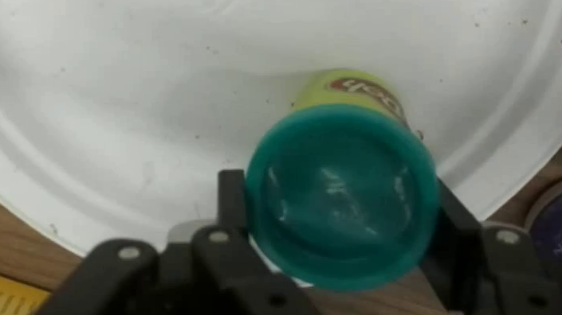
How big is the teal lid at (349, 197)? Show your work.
True size ≈ 4.7 cm
Edge pixels: (247, 197), (438, 197)
Size in the image = 438 - 247 = 191 px
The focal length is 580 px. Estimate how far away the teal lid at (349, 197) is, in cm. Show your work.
Depth = focal length * true size / size in the image = 580 * 4.7 / 191 = 14.3 cm
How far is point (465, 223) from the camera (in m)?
0.135
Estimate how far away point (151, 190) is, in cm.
21.1
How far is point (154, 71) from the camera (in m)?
0.196
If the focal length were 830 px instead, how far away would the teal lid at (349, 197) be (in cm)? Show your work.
Depth = focal length * true size / size in the image = 830 * 4.7 / 191 = 20.4 cm
